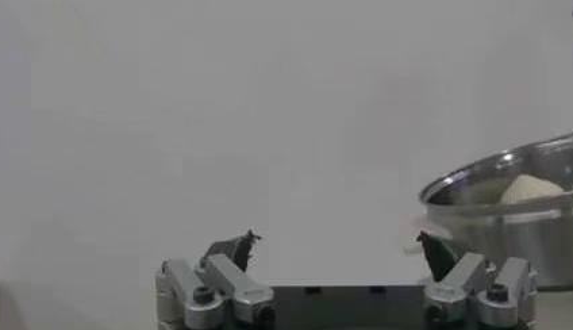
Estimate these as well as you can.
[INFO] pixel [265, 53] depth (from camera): 23.6in
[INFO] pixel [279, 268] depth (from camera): 25.1in
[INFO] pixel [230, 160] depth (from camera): 24.4in
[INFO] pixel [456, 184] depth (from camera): 20.4in
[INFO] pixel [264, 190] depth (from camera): 24.6in
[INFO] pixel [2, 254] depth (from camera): 25.4in
